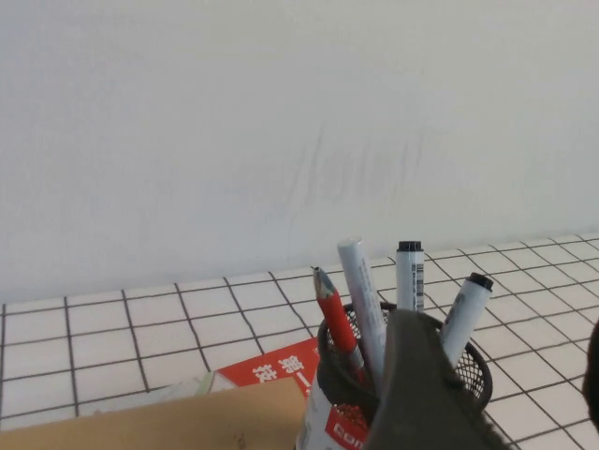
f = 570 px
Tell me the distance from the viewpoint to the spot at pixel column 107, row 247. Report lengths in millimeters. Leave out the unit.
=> 492
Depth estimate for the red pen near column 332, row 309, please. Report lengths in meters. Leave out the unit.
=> 0.265
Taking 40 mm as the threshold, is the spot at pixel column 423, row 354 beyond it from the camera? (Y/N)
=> Y
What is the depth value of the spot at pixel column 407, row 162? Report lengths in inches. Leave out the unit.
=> 22.1
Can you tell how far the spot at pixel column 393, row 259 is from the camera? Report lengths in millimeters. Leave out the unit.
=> 609
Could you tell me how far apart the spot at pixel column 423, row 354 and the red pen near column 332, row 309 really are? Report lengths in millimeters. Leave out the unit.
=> 175
